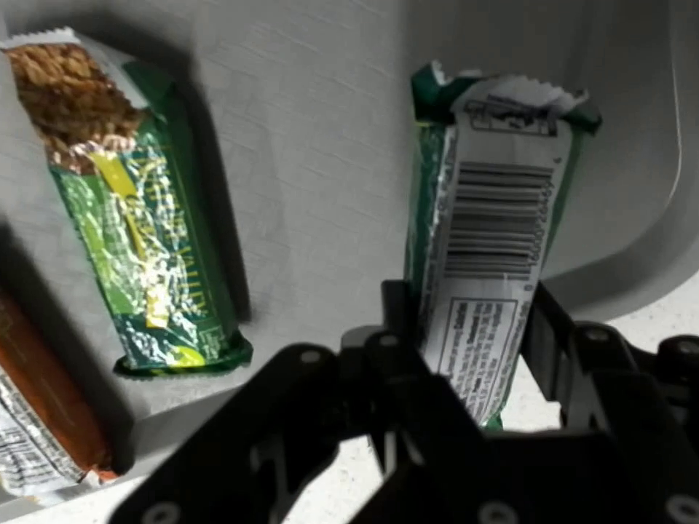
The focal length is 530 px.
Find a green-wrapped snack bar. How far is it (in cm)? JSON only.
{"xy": [100, 99], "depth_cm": 16.1}
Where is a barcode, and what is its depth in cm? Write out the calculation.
Location: (504, 190)
Endpoints: (492, 278), (506, 165)
Span in pixels = √((506 - 492)² + (278 - 165)²) = 114 px
Actual span ≈ 3.0 cm
Distance = focal length · actual span / span in pixels = 530 · 3.0 / 114 = 13.9 cm
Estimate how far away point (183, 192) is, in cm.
17.3
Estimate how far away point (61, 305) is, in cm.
21.4
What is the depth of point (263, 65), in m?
0.175
